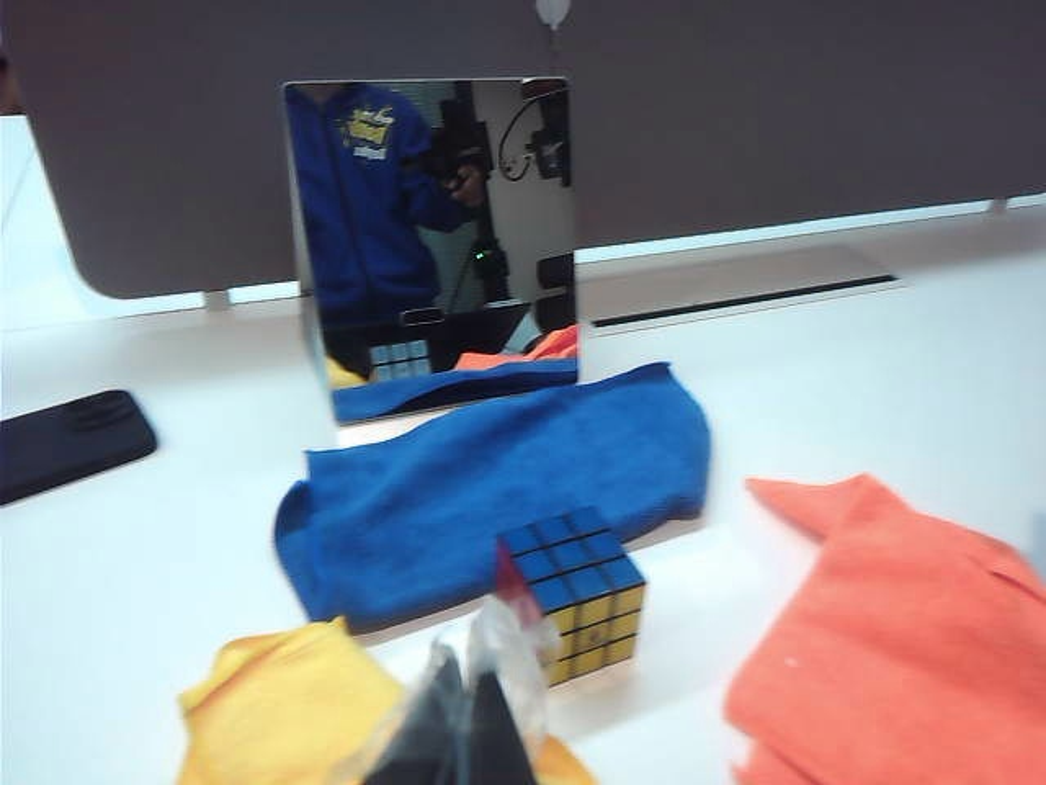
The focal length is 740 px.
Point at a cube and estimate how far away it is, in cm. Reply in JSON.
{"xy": [572, 594], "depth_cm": 34.9}
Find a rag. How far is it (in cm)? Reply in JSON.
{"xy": [492, 481], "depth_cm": 49.0}
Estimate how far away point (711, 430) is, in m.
0.562
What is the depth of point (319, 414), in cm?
55.4
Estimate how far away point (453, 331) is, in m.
0.561
